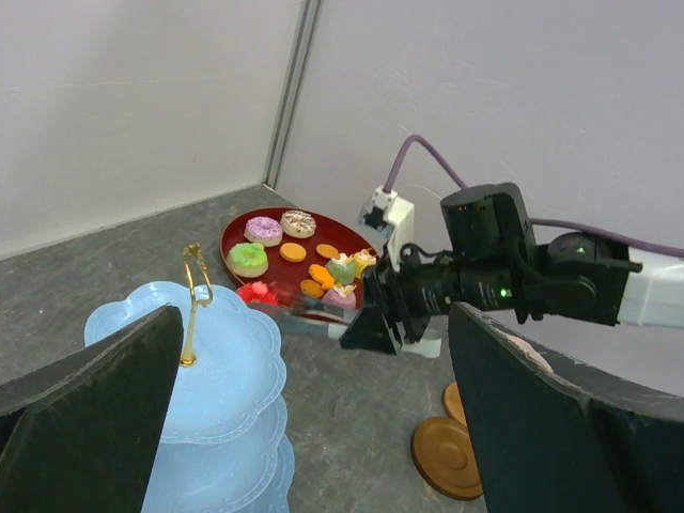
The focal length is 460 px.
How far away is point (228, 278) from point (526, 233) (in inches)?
19.17

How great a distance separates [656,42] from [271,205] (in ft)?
2.239

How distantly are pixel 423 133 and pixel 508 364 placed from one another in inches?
30.25

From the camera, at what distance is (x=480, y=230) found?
1.364ft

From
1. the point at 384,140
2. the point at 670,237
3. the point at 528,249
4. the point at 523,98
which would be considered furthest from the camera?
the point at 384,140

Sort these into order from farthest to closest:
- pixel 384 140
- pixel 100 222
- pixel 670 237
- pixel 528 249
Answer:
1. pixel 384 140
2. pixel 100 222
3. pixel 670 237
4. pixel 528 249

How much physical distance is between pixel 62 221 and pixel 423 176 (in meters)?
0.615

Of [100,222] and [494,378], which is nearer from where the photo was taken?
[494,378]

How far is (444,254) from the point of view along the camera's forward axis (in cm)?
47.0

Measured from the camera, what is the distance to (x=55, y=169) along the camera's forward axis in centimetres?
65.7

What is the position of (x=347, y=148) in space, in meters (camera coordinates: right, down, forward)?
(0.010, -0.217, 0.926)

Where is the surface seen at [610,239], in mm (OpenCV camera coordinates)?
(236, -15, 416)

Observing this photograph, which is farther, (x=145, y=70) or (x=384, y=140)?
(x=384, y=140)

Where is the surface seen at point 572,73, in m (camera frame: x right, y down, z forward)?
(0.325, -0.259, 0.666)

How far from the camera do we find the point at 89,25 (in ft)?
1.945

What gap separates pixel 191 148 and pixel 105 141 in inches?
6.66

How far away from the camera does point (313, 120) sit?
95.5cm

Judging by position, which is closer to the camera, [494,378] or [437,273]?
[494,378]

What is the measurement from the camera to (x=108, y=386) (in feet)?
0.306

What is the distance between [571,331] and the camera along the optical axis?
30.81 inches

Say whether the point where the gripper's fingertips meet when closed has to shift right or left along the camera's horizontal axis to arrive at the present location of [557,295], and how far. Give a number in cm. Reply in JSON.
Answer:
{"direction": "right", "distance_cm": 19.3}

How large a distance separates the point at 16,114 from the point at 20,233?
0.182 meters

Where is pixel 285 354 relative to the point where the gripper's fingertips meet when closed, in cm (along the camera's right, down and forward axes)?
(-7.2, 12.1, 51.2)

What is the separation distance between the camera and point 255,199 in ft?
3.195

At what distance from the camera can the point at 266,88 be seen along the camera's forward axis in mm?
913

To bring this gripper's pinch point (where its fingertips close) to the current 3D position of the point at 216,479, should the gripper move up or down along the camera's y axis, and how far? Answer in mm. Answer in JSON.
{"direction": "down", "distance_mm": 172}

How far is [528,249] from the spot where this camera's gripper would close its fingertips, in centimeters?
31.2
